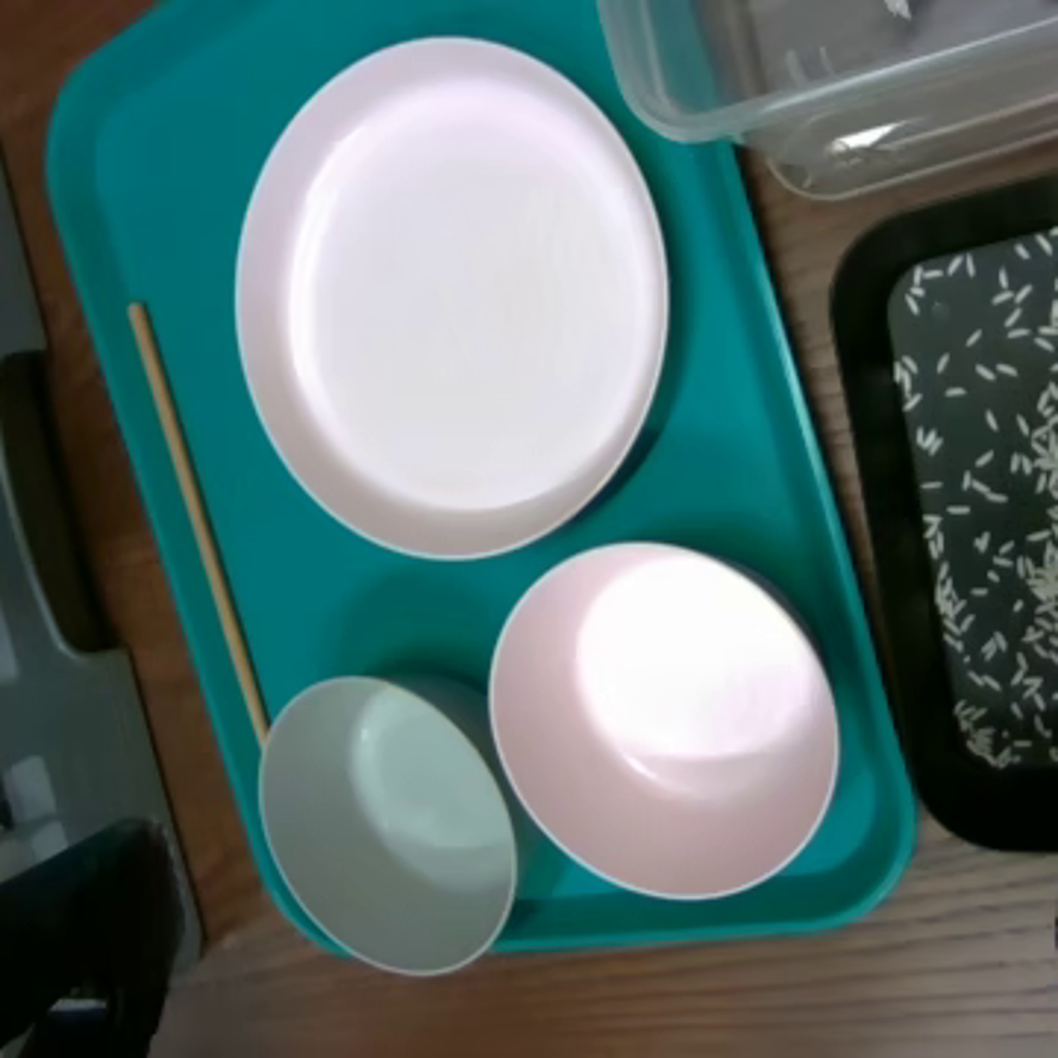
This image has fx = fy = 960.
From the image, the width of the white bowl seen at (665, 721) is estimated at 12.3 centimeters.
